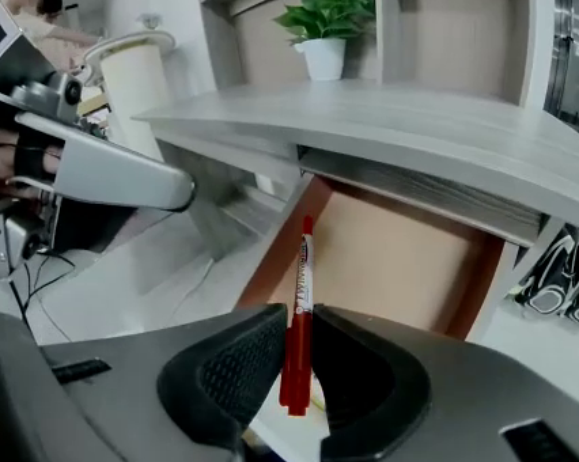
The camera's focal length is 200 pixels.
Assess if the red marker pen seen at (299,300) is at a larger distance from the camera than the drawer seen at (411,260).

No

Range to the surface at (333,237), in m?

0.225 m

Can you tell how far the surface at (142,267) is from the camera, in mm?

859 mm

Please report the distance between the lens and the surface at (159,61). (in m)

0.671 m

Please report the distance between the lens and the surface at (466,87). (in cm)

27.6 cm

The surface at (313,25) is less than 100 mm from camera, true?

No

